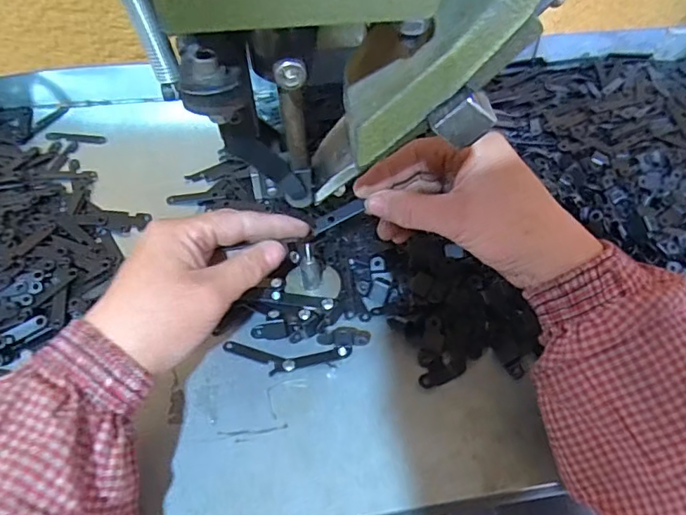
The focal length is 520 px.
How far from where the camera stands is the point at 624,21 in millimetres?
1249

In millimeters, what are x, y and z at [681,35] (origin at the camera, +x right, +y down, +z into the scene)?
(356, -233, 529)

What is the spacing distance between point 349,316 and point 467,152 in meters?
0.149

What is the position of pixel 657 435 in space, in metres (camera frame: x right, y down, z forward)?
(0.160, 0.090, 0.256)

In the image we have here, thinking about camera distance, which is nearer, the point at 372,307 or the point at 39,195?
the point at 372,307

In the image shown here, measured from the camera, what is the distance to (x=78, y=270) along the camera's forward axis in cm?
39.3

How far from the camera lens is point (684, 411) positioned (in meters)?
0.251

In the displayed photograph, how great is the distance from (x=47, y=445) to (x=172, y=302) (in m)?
0.081

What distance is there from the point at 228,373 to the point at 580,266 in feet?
0.754

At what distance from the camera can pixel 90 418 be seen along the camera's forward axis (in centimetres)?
24.9

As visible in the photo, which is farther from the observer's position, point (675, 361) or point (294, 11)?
point (675, 361)

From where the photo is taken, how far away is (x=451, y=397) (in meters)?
0.339

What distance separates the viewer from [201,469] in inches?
12.41

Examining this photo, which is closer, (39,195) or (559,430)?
(559,430)

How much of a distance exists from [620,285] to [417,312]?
0.137 metres

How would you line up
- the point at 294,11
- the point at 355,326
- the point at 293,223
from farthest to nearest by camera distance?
the point at 355,326, the point at 293,223, the point at 294,11

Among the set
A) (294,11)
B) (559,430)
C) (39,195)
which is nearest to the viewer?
(294,11)

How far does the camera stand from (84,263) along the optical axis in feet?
1.305

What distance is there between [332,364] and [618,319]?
180mm

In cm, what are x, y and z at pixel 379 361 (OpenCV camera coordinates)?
(2.5, 7.1, 35.4)

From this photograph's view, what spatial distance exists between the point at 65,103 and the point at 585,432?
0.525 metres

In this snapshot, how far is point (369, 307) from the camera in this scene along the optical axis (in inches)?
15.00

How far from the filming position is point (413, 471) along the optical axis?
31.2cm
